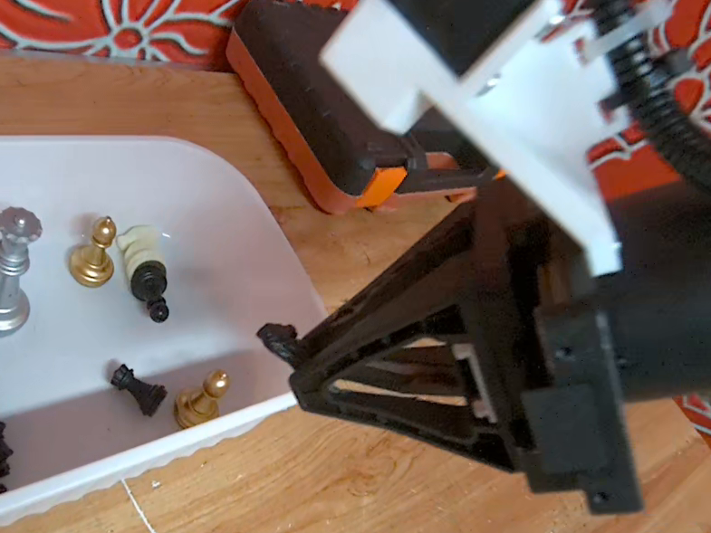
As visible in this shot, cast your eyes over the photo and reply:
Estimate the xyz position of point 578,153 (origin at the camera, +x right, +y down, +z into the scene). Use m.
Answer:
(0.052, -0.024, 0.167)

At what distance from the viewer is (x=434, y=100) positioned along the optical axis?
166 millimetres

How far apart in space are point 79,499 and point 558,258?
220 mm

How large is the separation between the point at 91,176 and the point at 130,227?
0.05 metres

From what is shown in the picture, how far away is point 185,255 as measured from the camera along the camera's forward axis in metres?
0.38

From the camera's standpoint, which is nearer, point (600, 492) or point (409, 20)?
point (409, 20)

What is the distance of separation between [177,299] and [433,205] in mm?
321

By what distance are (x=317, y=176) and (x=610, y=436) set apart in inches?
13.94

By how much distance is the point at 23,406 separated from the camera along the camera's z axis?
262mm

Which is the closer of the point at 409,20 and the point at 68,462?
the point at 409,20

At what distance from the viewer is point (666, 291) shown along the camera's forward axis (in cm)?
18.0

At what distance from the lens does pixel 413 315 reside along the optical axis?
0.19 meters

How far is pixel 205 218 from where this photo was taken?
0.37m

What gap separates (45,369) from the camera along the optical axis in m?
0.28

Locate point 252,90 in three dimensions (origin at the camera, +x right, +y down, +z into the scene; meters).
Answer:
(-0.092, -0.139, 0.536)

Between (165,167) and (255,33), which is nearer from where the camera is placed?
(165,167)

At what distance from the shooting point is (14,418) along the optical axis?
0.840ft

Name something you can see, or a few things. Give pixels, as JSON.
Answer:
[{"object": "black knight", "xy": [277, 338]}]
